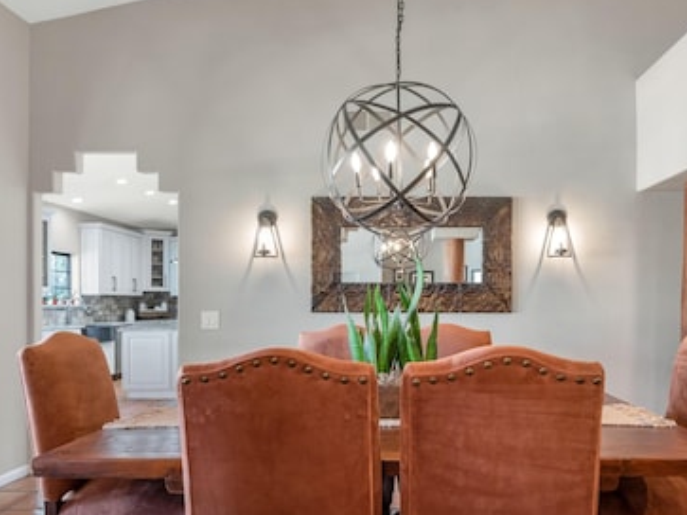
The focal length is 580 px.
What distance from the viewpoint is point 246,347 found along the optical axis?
4096 millimetres

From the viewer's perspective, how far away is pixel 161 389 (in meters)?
7.07

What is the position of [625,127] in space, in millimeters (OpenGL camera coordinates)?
(1983, 903, -4004)

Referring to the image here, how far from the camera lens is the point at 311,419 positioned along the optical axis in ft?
4.46

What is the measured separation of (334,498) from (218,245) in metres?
2.97

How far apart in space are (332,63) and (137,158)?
59.1 inches

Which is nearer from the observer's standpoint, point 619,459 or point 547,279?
point 619,459

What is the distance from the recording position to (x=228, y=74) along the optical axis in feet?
13.8

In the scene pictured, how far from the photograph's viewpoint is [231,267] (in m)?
4.14

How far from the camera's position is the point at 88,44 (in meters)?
4.22

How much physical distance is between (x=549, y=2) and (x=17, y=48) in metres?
3.60

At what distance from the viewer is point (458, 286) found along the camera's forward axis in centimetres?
398

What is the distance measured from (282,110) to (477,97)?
1364 millimetres

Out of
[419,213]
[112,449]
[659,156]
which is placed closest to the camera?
[112,449]

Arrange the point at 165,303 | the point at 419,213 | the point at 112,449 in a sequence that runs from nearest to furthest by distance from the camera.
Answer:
1. the point at 112,449
2. the point at 419,213
3. the point at 165,303

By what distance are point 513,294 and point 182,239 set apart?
2.34 metres

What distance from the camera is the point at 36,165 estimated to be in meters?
4.18

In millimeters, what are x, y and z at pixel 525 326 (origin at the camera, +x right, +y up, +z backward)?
(1277, -487, -3945)

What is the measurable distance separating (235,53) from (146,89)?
0.66 m

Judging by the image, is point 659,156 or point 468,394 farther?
point 659,156

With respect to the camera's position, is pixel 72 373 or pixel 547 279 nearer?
pixel 72 373

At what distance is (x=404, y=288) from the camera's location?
10.8ft

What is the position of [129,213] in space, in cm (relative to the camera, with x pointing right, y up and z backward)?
(-296, 59, -846)
